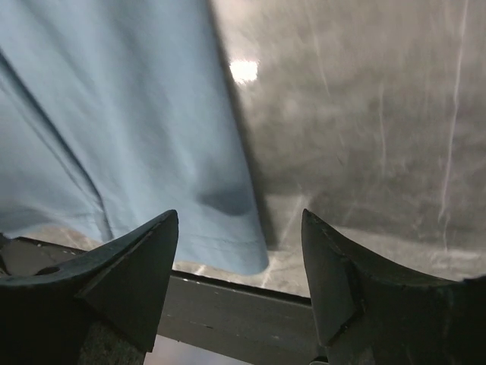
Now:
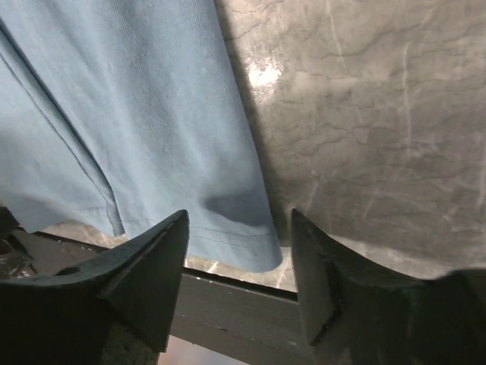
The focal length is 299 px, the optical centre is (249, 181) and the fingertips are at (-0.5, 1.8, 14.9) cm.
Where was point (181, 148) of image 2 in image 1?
[175, 163]
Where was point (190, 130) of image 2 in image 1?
[186, 147]
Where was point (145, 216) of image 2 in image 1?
[135, 223]
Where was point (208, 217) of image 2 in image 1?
[200, 225]
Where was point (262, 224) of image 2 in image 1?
[251, 232]
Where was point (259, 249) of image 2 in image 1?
[248, 254]
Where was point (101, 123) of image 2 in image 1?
[93, 136]
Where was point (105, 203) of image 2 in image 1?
[93, 210]
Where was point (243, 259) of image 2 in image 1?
[232, 263]
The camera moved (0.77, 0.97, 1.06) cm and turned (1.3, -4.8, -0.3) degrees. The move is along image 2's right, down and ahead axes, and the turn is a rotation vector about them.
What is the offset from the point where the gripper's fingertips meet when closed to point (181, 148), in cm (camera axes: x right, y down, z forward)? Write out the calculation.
Same point in image 1: (175, 163)
Lens distortion: small
Without the rotation = (175, 163) rotated by (-1.3, 4.8, 0.3) degrees = (201, 170)
Disparity in y = 170 − 148 = 22 px
Pixels from centre = 170 − 181 = -11 px
Depth = (focal length × move down − pixels from centre × move ahead) ÷ disparity = (299 × 0.97 − (-11) × 1.06) ÷ 22 = (290.03 − (-11.66)) ÷ 22 = 301.69 ÷ 22 = 13.7 cm
Right of the camera = (x − centre x) × depth ÷ focal length = (181 − 249) × 13.7 ÷ 299 = -3.1 cm
Down from the camera = (y − centre y) × depth ÷ focal length = (148 − 181) × 13.7 ÷ 299 = -1.5 cm
Offset = (right, down, depth) − fingertips = (-3.1, -1.5, 13.7) − (-0.5, 1.8, 14.9) = (-2.6, -3.3, -1.2) cm
Between the fingers? no
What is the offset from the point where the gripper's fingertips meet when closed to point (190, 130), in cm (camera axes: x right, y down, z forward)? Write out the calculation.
Same point in image 1: (186, 147)
Lens distortion: small
Without the rotation = (186, 147) rotated by (-1.3, 4.8, 0.3) degrees = (212, 154)
Disparity in y = 154 − 130 = 24 px
Pixels from centre = 154 − 181 = -27 px
Depth = (focal length × move down − pixels from centre × move ahead) ÷ disparity = (299 × 0.97 − (-27) × 1.06) ÷ 24 = (290.03 − (-28.62)) ÷ 24 = 318.65 ÷ 24 = 13.3 cm
Right of the camera = (x − centre x) × depth ÷ focal length = (190 − 249) × 13.3 ÷ 299 = -2.6 cm
Down from the camera = (y − centre y) × depth ÷ focal length = (130 − 181) × 13.3 ÷ 299 = -2.3 cm
Offset = (right, down, depth) − fingertips = (-2.6, -2.3, 13.3) − (-0.5, 1.8, 14.9) = (-2.1, -4.1, -1.6) cm
Between the fingers? no
